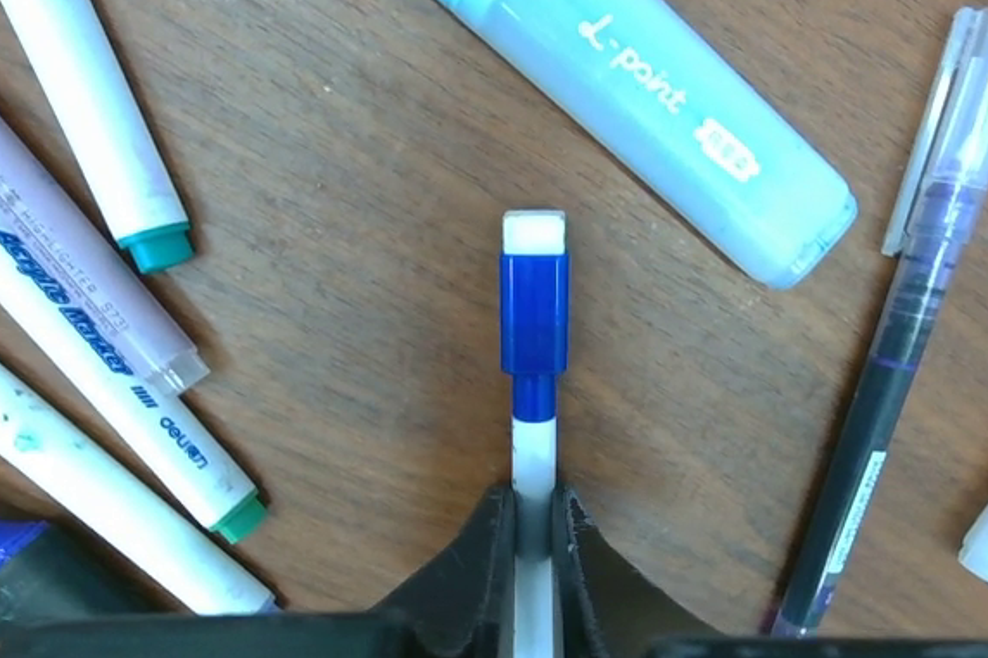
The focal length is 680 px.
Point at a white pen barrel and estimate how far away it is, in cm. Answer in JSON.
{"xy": [21, 427], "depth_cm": 13.4}
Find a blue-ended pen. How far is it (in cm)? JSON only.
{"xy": [536, 258], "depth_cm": 12.2}
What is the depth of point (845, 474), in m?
0.15
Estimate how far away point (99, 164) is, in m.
0.12
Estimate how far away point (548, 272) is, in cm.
12.3
